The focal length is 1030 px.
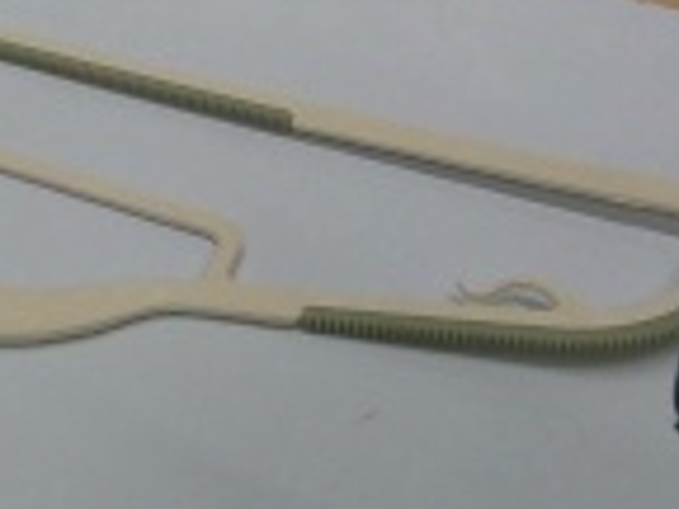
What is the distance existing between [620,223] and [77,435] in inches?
6.66

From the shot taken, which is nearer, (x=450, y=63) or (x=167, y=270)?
(x=167, y=270)

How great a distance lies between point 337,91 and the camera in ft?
1.152

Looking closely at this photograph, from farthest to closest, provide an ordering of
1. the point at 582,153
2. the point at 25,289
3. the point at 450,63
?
the point at 450,63
the point at 582,153
the point at 25,289

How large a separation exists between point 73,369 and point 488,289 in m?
0.116

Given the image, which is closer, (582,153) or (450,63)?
(582,153)

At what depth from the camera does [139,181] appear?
31.2 cm

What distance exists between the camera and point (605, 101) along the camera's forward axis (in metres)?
0.360

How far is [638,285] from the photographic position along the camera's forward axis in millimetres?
307

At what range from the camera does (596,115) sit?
355 mm

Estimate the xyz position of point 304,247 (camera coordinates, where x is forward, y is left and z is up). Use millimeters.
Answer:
(302, 11, 2)

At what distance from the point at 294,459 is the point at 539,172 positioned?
0.127 m

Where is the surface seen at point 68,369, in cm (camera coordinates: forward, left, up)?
(26.2, 7.0, -3.0)

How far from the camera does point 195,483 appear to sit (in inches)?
9.72

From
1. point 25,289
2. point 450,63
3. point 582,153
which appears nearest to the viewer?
point 25,289

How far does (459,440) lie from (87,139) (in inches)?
5.79

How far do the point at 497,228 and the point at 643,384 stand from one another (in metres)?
0.059

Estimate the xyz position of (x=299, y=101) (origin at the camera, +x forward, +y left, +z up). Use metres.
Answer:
(0.341, 0.014, 0.051)

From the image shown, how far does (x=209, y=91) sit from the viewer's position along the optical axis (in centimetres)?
33.8

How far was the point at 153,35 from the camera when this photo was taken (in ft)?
1.192

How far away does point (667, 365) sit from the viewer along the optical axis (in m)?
0.288

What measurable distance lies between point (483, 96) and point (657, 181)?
6.1cm
